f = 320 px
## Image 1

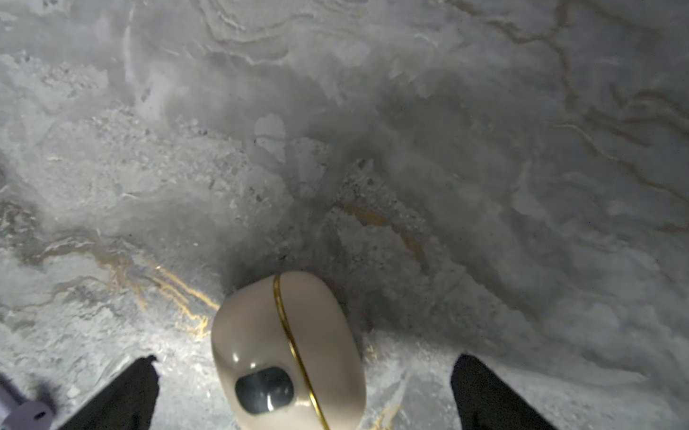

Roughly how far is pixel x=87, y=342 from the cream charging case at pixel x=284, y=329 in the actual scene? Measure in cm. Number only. 9.0
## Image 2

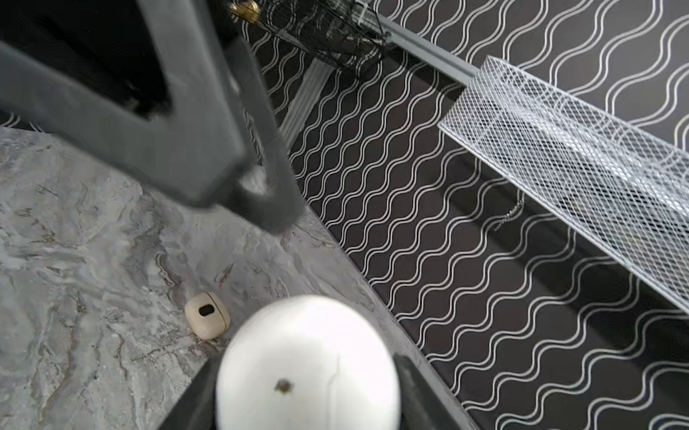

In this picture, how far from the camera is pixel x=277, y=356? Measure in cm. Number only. 7.8
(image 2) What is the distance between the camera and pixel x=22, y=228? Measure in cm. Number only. 31.3
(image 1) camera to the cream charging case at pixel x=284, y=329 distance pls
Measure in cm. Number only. 9.7
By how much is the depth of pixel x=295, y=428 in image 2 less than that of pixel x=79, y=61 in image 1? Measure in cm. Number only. 3.0
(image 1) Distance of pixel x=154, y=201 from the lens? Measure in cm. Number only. 11.3
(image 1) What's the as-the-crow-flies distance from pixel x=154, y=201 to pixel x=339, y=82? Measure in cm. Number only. 8.1
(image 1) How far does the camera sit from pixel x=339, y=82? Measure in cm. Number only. 10.9
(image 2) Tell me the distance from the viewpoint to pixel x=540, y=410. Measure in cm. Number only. 52.6
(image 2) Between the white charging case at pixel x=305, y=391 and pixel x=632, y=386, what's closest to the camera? white charging case at pixel x=305, y=391
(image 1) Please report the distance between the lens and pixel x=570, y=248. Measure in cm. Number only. 11.8
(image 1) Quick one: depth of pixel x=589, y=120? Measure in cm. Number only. 11.3
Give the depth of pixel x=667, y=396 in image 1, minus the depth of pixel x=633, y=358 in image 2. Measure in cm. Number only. -34.7
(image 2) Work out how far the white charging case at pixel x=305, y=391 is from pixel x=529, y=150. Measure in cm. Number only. 44.0
